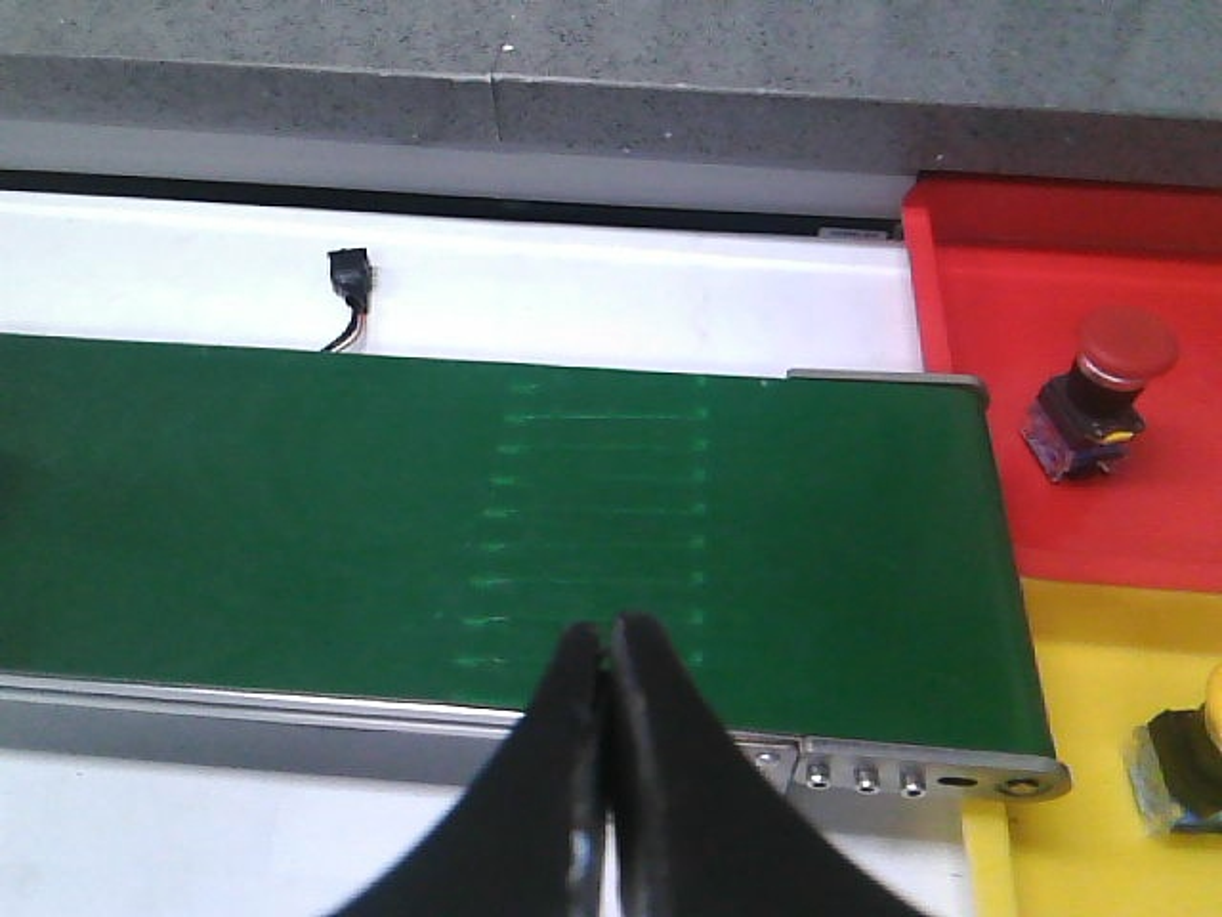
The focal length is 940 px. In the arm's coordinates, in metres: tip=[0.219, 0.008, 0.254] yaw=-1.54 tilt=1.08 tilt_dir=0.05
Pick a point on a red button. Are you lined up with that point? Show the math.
Red button: at (1131, 344)
Going straight down, the gripper lands: below the picture
Gap right in the picture ≈ 0.196 m
Gap up in the picture ≈ 0.221 m
Picture right, in the arm's axes = (cos(yaw), sin(yaw)) = (cos(-1.54), sin(-1.54)) = (0.031, -1.000)
Picture up, in the arm's axes = (-sin(yaw), cos(yaw)) = (1.000, 0.031)
Move = gap right × picture right + gap up × picture up = 0.196 × (0.031, -1.000) + 0.221 × (1.000, 0.031) = (0.227, -0.189) m
Goal = tip + move = (0.219, 0.008) + (0.227, -0.189) = (0.446, -0.181) m
Length of the move = √(0.227² + (-0.189)²) = 0.295 m
Lined up (within 0.02 m)? 0.295 ≥ 0.02, so no
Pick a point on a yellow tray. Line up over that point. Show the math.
Yellow tray: at (1127, 654)
Going straight down, the gripper lands: below the picture
Gap right in the picture ≈ 0.188 m
Gap up in the picture ≈ 0.128 m
Picture right, in the arm's axes = (cos(yaw), sin(yaw)) = (cos(-1.54), sin(-1.54)) = (0.031, -1.000)
Picture up, in the arm's axes = (-sin(yaw), cos(yaw)) = (1.000, 0.031)
Move = gap right × picture right + gap up × picture up = 0.188 × (0.031, -1.000) + 0.128 × (1.000, 0.031) = (0.134, -0.184) m
Goal = tip + move = (0.219, 0.008) + (0.134, -0.184) = (0.353, -0.176) m
Length of the move = √(0.134² + (-0.184)²) = 0.228 m
Lined up to begin with (within 0.02 m)? 0.228 ≥ 0.02, so no
